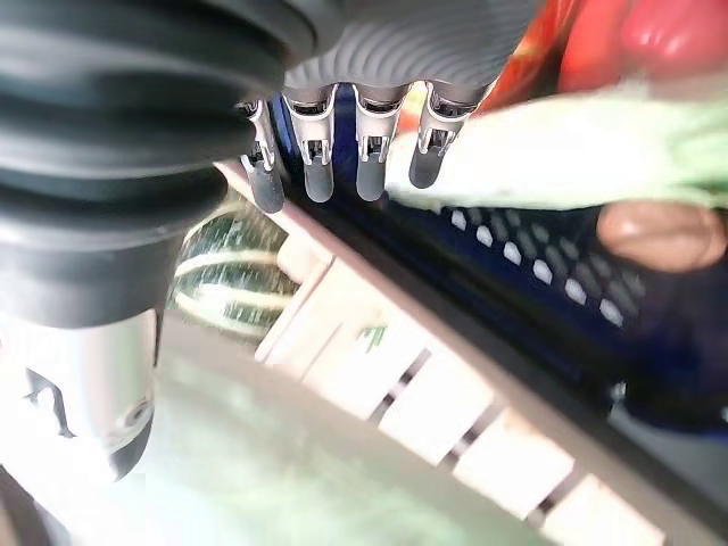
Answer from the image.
Question: Now find how far the point at <705, 461> is from the point at <713, 179>. Answer in millimeters. Leave out the unit.
Answer: 178

Question: How far from the camera would you say the point at <648, 182> is in millimeters? Leave out the unit.
Answer: 243

Question: Is the point at <19, 377> at less than 50 millimeters from the camera?
Answer: no

